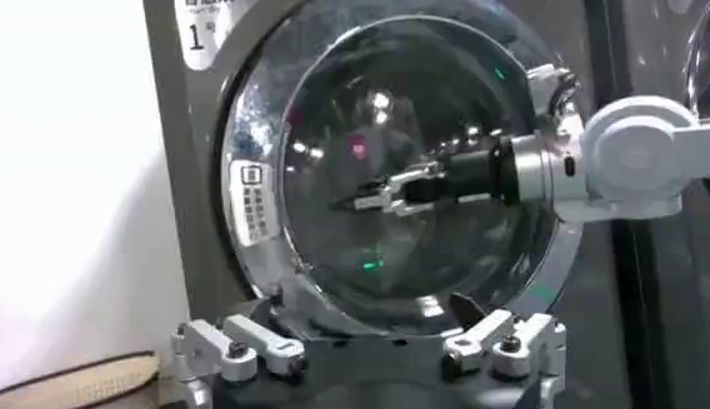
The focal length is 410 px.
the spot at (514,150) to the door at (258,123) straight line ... 284 mm
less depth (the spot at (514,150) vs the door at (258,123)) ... the spot at (514,150)
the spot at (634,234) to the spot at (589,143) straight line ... 392 mm
